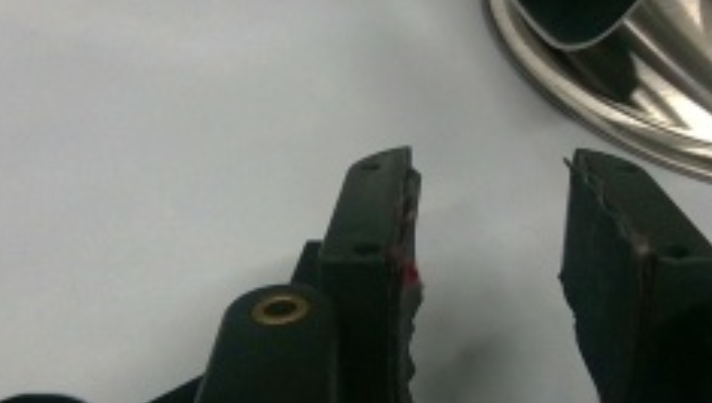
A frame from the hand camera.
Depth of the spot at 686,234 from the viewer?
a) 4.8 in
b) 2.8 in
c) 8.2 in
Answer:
b) 2.8 in
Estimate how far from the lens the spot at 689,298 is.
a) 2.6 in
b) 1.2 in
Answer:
a) 2.6 in
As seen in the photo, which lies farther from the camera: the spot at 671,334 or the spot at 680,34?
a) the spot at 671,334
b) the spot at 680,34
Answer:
b) the spot at 680,34
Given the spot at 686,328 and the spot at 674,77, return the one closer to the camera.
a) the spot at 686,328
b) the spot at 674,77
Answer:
a) the spot at 686,328
